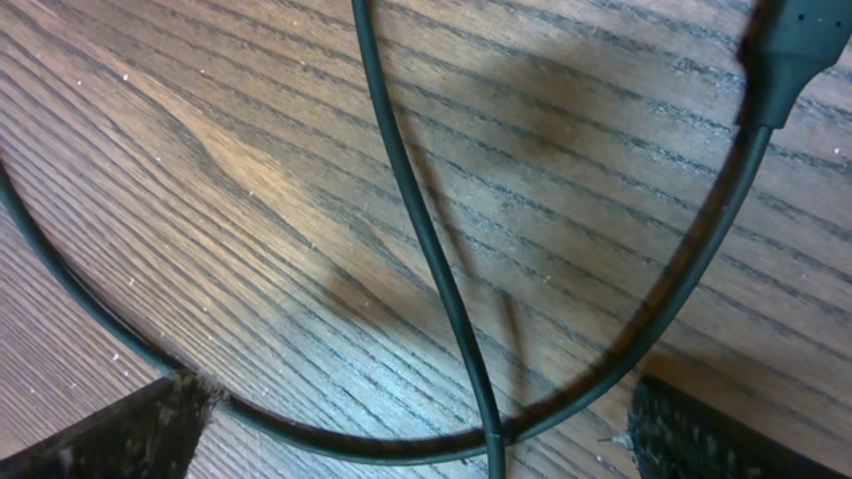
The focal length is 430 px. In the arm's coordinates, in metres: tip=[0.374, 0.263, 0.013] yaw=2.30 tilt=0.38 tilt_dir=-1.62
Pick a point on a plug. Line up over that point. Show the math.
Plug: pixel (803, 32)
Spot straight below the gripper: (442, 359)
Gap right in the picture ≈ 0.065 m
Gap up in the picture ≈ 0.073 m
Picture right, in the arm's axes = (cos(yaw), sin(yaw)) = (cos(2.30), sin(2.30)) = (-0.666, 0.746)
Picture up, in the arm's axes = (-sin(yaw), cos(yaw)) = (-0.746, -0.666)
Move = gap right * picture right + gap up * picture up = 0.065 * (-0.666, 0.746) + 0.073 * (-0.746, -0.666) = (-0.098, 0.000) m
Goal = tip + move = (0.374, 0.263) + (-0.098, 0.000) = (0.276, 0.263) m
Distance to move = sqrt((-0.098)^2 + 0.000^2) = 0.098 m
Lined up before the move (within 0.02 m)? 0.098 >= 0.02, so no
